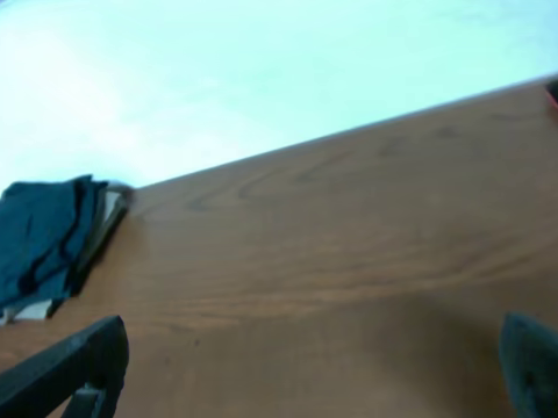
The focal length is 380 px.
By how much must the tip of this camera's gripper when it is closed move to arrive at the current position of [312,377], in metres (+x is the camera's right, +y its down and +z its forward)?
(0.024, 0.126, 0.262)

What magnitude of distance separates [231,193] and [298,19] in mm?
287

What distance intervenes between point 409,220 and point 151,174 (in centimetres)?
51.0

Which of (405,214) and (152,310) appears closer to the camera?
(405,214)

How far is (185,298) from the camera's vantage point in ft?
1.64

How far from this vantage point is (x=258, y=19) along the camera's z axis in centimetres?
53.4

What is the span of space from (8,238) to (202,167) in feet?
1.11

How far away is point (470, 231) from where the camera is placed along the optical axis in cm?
40.4

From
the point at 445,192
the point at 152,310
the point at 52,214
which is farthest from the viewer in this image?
the point at 52,214

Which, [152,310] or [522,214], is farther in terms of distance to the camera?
[152,310]

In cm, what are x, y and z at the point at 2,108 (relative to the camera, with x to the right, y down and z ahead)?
(-47.4, -17.4, 68.5)

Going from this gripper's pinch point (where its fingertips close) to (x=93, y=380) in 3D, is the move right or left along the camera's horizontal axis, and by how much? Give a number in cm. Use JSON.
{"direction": "left", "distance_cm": 4.8}

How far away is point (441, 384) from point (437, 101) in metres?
0.44

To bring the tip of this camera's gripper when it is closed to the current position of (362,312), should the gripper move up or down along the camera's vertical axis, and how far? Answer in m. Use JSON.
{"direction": "down", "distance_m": 0.073}

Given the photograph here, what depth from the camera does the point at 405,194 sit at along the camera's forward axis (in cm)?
48.4

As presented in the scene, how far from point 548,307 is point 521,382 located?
0.30 meters

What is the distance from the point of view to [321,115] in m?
0.62

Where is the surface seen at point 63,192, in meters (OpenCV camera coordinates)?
(-0.371, -0.029, 0.681)

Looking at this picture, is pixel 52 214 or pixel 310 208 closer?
pixel 310 208

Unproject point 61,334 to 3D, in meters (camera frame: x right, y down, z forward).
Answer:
(-0.299, 0.174, 0.544)

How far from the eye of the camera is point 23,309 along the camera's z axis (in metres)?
0.58

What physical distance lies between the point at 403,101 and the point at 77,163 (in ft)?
2.01

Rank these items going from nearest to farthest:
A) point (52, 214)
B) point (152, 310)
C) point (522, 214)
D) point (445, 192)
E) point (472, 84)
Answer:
point (522, 214) → point (445, 192) → point (152, 310) → point (472, 84) → point (52, 214)

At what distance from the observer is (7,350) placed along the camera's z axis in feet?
1.85

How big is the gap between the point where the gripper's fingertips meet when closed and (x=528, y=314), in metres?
0.32

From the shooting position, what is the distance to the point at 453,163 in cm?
48.9

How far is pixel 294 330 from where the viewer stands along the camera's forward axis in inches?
15.82
